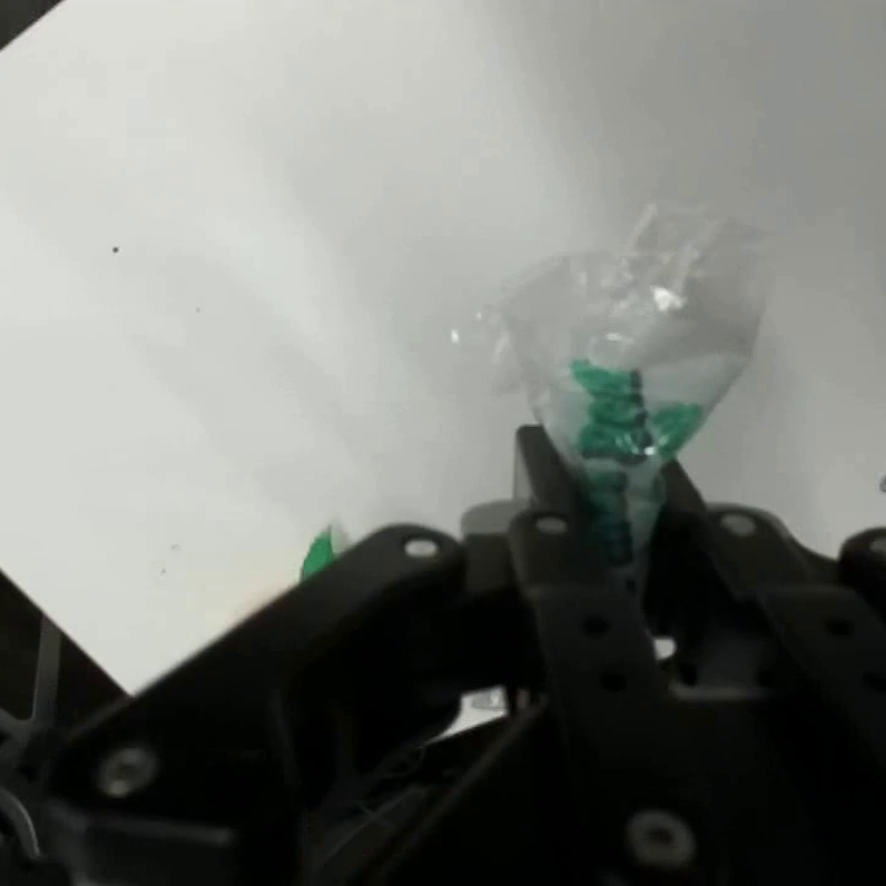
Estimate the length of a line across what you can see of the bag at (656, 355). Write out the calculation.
Physical size ~ 4.3 cm
Opposite edges: (550, 439), (757, 278)
Size in the image = sqrt((757 - 550)**2 + (439 - 278)**2) = 262 px
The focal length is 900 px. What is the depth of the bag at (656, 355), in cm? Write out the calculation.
Distance = focal length * physical size / size in the image = 900 * 4.3 / 262 = 14.8 cm
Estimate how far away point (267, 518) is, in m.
0.329
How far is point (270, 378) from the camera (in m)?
0.298
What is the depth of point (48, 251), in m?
0.279
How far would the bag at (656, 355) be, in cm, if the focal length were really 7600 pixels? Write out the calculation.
Distance = focal length * physical size / size in the image = 7600 * 4.3 / 262 = 124.7 cm
